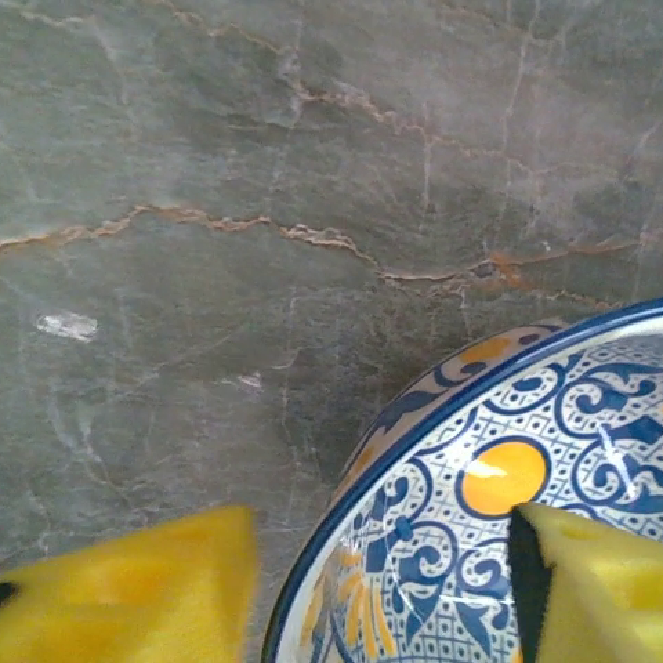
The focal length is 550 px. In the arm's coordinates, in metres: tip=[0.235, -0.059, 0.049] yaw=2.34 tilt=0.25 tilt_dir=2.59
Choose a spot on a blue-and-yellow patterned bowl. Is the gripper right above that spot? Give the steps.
Blue-and-yellow patterned bowl: pixel (586, 471)
Going straight down, the gripper lands at: (341, 417)
Gap right in the image ≈ 0.061 m
Gap up in the image ≈ -0.019 m
Image right, in the arm's axes = (cos(yaw), sin(yaw)) = (cos(2.34), sin(2.34)) = (-0.696, 0.718)
Image up, in the arm's axes = (-sin(yaw), cos(yaw)) = (-0.718, -0.696)
Move = gap right * image right + gap up * image up = 0.061 * (-0.696, 0.718) + (-0.019) * (-0.718, -0.696) = (-0.029, 0.057) m
New position = tip + move = (0.235, -0.059) + (-0.029, 0.057) = (0.206, -0.002) m
Length of the move = sqrt((-0.029)^2 + 0.057^2) = 0.064 m
Lined up (within 0.02 m)? 0.064 >= 0.02, so no
